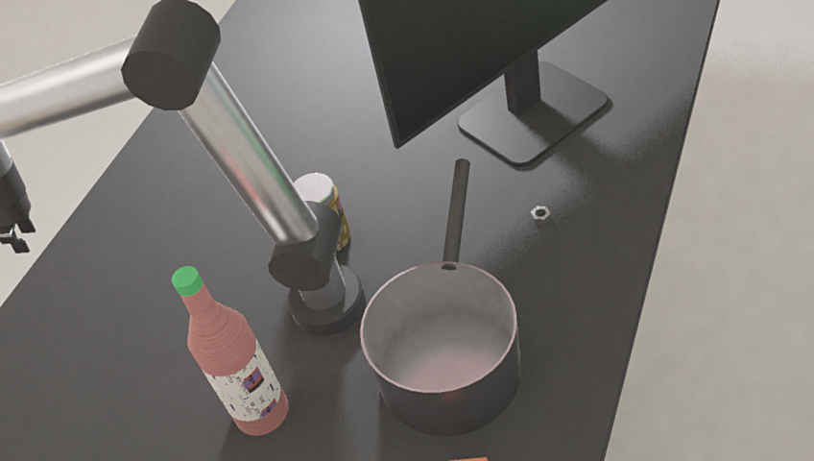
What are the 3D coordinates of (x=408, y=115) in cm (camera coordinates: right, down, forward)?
(0.2, -16.8, 131.5)

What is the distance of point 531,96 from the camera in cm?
150.7

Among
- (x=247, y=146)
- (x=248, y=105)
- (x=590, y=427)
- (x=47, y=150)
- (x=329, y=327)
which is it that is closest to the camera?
(x=247, y=146)

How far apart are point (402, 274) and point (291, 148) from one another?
469 mm

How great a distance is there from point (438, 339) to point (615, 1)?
80.9 centimetres

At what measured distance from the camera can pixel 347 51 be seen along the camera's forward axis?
1.726m

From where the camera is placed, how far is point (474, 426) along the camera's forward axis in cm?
114.8

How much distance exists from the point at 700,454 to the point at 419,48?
1.294 m

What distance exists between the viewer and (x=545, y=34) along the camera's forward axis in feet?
4.681

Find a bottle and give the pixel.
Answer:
(230, 358)

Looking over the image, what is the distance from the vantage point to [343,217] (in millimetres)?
1367

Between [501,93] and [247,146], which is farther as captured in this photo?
[501,93]

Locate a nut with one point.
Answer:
(540,211)

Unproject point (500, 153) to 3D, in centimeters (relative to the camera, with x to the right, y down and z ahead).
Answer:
(15.3, -12.6, 146.3)

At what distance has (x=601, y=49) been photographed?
1.605 metres

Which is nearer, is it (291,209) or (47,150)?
(291,209)

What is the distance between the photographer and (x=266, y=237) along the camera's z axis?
144.1 cm

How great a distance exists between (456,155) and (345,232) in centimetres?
24.6

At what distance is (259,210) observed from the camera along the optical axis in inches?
44.41
